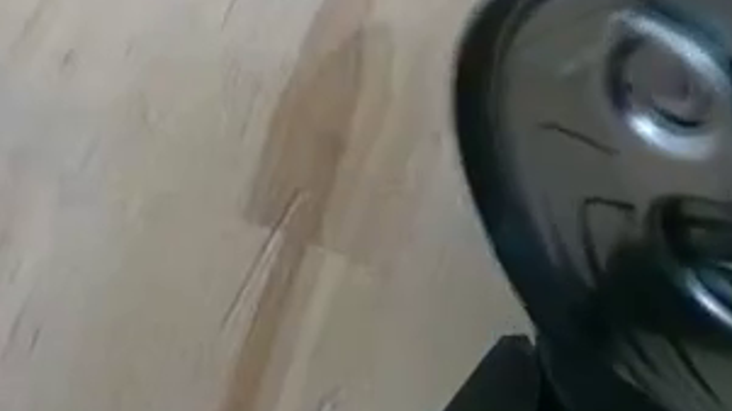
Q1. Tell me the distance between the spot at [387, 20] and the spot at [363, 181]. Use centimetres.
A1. 2.3 cm or so.

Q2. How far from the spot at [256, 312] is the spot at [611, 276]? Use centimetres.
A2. Best guess: 4.9 cm.

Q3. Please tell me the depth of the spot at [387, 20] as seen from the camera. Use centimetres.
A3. 11.3 cm from the camera.

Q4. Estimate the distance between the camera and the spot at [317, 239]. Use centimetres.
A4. 11.3 cm, roughly.

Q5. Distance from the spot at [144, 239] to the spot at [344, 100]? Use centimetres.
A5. Around 3.4 cm, point to point.

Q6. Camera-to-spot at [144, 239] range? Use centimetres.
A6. 11.3 cm.

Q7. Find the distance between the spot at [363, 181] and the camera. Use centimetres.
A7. 11.3 cm or so.

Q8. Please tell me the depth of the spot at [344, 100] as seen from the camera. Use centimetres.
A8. The spot at [344, 100] sits about 11.3 cm away.

